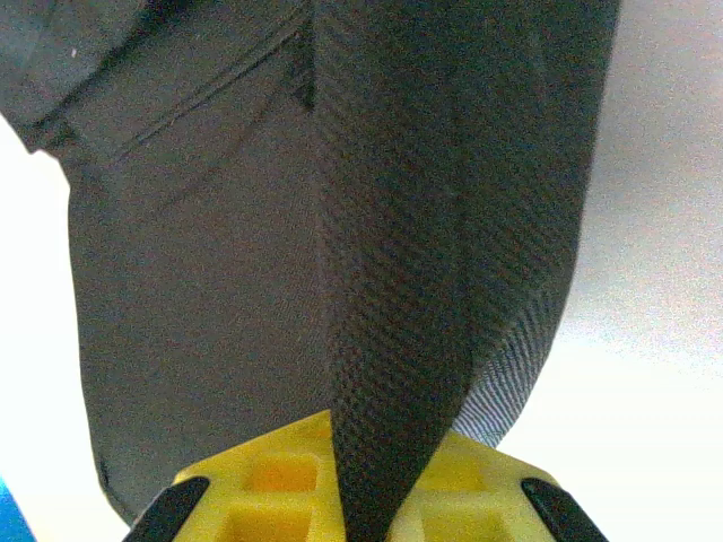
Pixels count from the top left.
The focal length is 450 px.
(1) Tell me the distance from the viewpoint to the black bag strap at column 390, row 282. Give it in m. Leave out the unit.
Solution: 0.064
(2) Given the spot at column 654, row 271 and the spot at column 482, row 452, return the one farther from the camera.
Solution: spot at column 654, row 271
(3) At what distance from the camera does the spot at column 528, row 241 appear? Give it in m. Leave out the unit.
Solution: 0.078
(4) What is the true 3D distance from the black bag strap at column 390, row 282 to the spot at column 654, row 271? Give it in m. Leave out the unit.
Solution: 0.086
(5) The spot at column 192, row 321 is how far from the camera? Give it in m. Leave out the unit.
Solution: 0.195
(6) What's the depth to the spot at column 226, row 225? Give it in m. Leave out the unit.
Solution: 0.175
(7) Tell me how far into the scene the spot at column 382, row 379 sits, measured from the camera. Give it in m. Leave out the unit.
Solution: 0.063
(8) How far back from the lens is the spot at column 351, row 82? Give it in m. Leave out the unit.
Solution: 0.064
